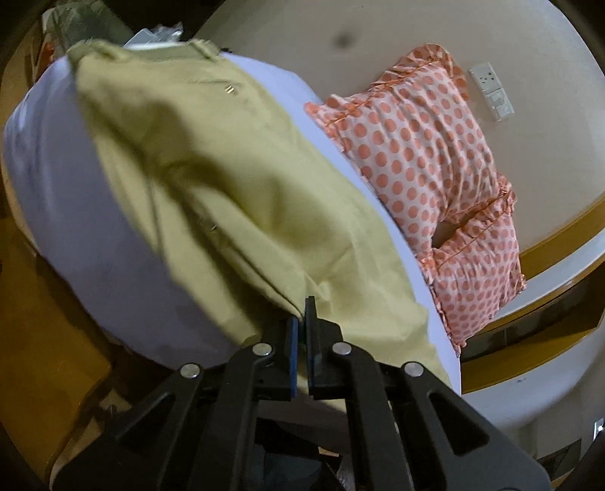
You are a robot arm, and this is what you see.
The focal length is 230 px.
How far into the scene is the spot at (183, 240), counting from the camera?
The spot at (183, 240) sits about 9.8 cm away.
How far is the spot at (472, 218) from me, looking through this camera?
57.6 cm or so.
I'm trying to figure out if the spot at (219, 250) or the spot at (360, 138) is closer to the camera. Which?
Closer: the spot at (219, 250)
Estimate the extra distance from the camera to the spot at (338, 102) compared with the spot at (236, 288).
Depth difference is 30.7 cm.
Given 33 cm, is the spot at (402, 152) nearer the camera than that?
no
